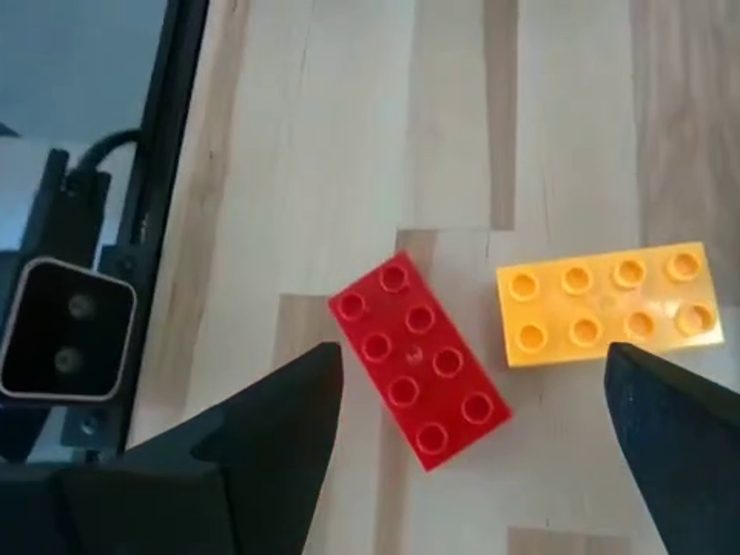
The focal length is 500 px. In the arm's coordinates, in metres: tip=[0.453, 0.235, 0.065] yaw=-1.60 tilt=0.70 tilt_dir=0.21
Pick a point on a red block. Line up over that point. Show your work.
Red block: pixel (423, 359)
Where the gripper would land: (492, 383)
Gap right in the picture ≈ -0.020 m
Gap up in the picture ≈ 0.006 m
Picture right, in the arm's axes = (cos(yaw), sin(yaw)) = (cos(-1.60), sin(-1.60)) = (-0.029, -1.000)
Picture up, in the arm's axes = (-sin(yaw), cos(yaw)) = (1.000, -0.029)
Move = gap right × picture right + gap up × picture up = -0.020 × (-0.029, -1.000) + 0.006 × (1.000, -0.029) = (0.007, 0.020) m
New position = tip + move = (0.453, 0.235) + (0.007, 0.020) = (0.460, 0.255) m
Length of the move = √(0.007² + 0.020²) = 0.021 m
Lined up before the move (within 0.02 m)? 0.021 ≥ 0.02, so no
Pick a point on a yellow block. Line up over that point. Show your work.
Yellow block: pixel (611, 301)
Where the gripper would land: (492, 383)
Gap right in the picture ≈ 0.035 m
Gap up in the picture ≈ 0.022 m
Picture right, in the arm's axes = (cos(yaw), sin(yaw)) = (cos(-1.60), sin(-1.60)) = (-0.029, -1.000)
Picture up, in the arm's axes = (-sin(yaw), cos(yaw)) = (1.000, -0.029)
Move = gap right × picture right + gap up × picture up = 0.035 × (-0.029, -1.000) + 0.022 × (1.000, -0.029) = (0.021, -0.036) m
New position = tip + move = (0.453, 0.235) + (0.021, -0.036) = (0.474, 0.199) m
Length of the move = √(0.021² + (-0.036)²) = 0.042 m
Lined up before the move (within 0.02 m)? 0.042 ≥ 0.02, so no
